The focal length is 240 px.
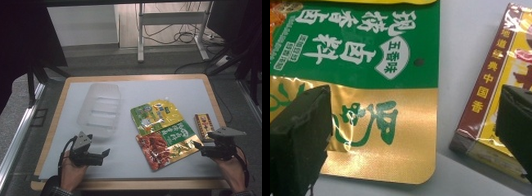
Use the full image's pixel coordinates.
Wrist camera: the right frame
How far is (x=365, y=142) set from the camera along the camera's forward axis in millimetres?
145

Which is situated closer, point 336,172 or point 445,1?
point 336,172

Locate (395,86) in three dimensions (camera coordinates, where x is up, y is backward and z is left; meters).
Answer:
(0.008, -0.162, 0.004)

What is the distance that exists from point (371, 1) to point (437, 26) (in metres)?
0.06

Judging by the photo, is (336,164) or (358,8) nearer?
(336,164)

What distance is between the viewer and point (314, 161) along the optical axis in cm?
7.8

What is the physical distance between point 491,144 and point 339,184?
86 mm

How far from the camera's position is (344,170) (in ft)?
0.45

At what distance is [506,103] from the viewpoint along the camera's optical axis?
0.09 meters

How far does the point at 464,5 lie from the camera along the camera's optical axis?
0.22 metres

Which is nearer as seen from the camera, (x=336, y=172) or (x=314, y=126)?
(x=314, y=126)

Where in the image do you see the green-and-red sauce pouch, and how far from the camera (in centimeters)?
(328,70), 16.9 centimeters

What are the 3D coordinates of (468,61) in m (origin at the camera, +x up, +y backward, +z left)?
(0.028, -0.184, -0.052)

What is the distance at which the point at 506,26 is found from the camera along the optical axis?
0.17m

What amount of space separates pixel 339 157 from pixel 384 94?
48mm

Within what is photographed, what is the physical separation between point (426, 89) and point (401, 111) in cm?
2.2

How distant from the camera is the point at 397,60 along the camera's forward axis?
17.3 cm

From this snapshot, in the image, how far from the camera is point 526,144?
81 mm
